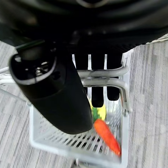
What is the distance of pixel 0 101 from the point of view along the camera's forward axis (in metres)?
0.746

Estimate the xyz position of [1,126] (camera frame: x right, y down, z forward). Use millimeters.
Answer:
(-519, 268, 693)

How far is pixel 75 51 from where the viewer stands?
0.212 ft

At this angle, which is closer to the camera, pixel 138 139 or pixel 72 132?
pixel 72 132

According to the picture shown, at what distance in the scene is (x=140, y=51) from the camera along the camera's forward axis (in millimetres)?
729

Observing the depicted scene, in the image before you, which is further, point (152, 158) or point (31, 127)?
point (152, 158)

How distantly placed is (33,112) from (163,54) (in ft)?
2.762

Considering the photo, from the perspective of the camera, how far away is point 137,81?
666mm

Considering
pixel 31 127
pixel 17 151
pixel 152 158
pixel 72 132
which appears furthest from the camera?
pixel 17 151

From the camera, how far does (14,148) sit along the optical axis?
2.102 ft

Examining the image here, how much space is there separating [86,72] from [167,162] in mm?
742

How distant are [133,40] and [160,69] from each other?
77.9 cm

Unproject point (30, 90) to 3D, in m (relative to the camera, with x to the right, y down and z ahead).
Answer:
(-0.027, 0.003, 0.055)

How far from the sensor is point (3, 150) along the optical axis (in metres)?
0.643

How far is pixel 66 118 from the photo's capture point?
0.072 meters

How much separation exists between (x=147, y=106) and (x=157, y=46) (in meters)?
0.434

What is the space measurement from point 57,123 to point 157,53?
2.812 ft

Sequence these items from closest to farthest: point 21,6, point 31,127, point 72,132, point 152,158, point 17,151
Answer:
point 21,6, point 72,132, point 31,127, point 152,158, point 17,151

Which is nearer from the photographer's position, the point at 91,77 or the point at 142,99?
the point at 91,77

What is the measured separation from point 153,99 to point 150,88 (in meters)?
0.071

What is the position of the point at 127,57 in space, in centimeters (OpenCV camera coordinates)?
(4.5, -2.7, 10.7)

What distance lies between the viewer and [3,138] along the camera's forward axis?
0.667 metres

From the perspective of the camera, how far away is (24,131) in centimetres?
66.6
